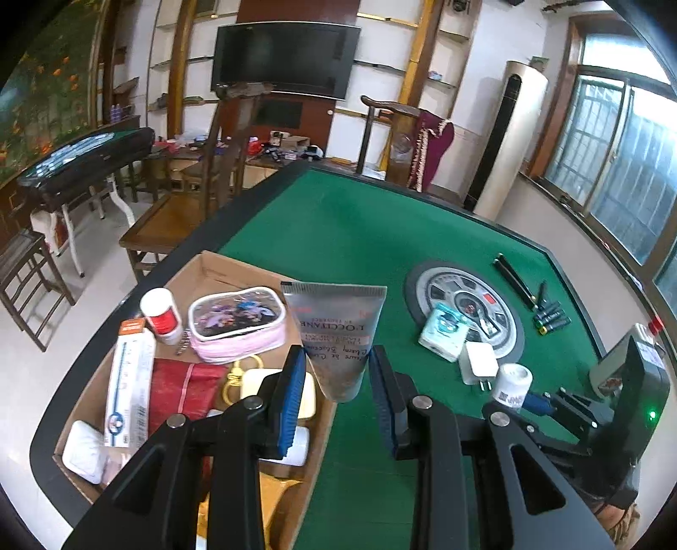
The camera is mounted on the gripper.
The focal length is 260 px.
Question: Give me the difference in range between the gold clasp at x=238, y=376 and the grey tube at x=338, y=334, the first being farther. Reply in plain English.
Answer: Around 11.1 cm, I think.

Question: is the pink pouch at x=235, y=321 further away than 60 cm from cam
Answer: no

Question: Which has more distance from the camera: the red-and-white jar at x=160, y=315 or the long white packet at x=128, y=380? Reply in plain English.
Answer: The red-and-white jar is farther.

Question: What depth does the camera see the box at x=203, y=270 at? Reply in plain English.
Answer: Maybe 30.5 cm.

